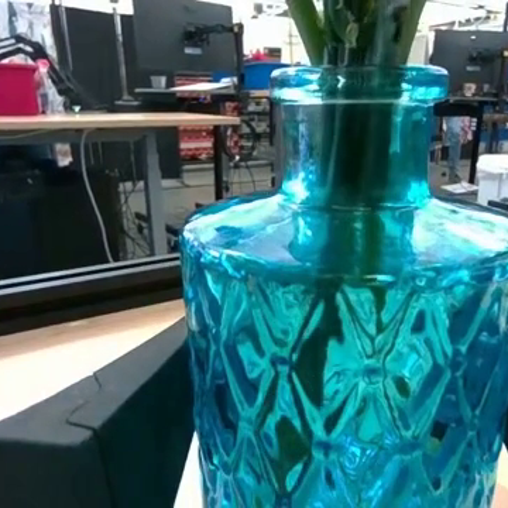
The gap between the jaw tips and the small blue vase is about 42 mm.
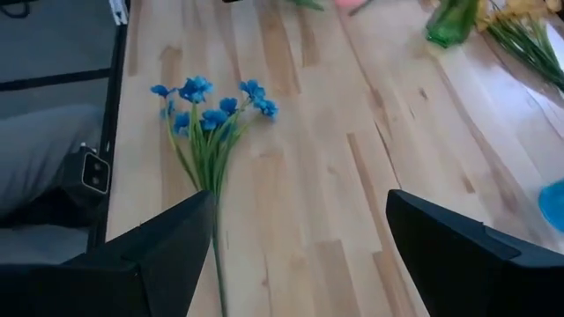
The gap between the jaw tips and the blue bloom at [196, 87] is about 284 mm.
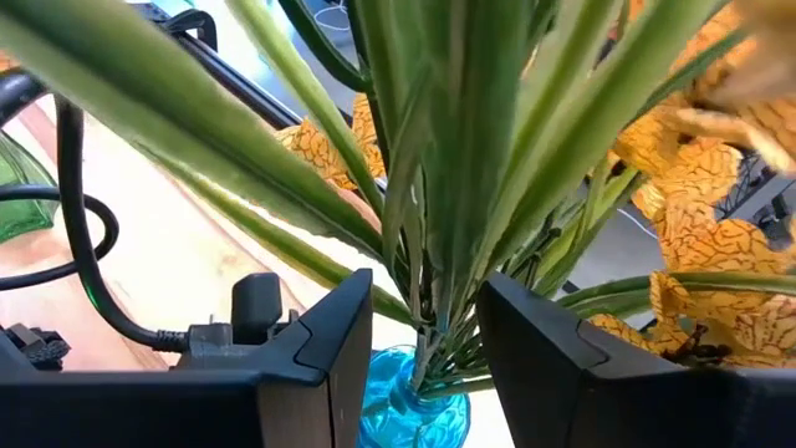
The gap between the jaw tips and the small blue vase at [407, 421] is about 127 mm.
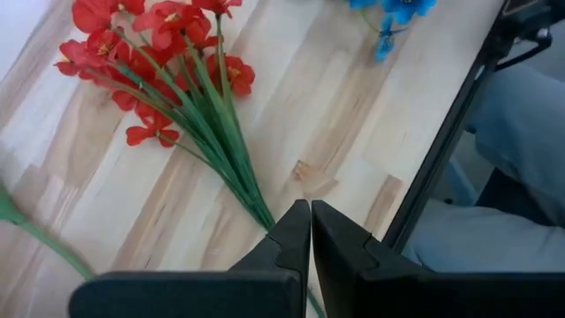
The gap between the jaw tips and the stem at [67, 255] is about 211 mm.
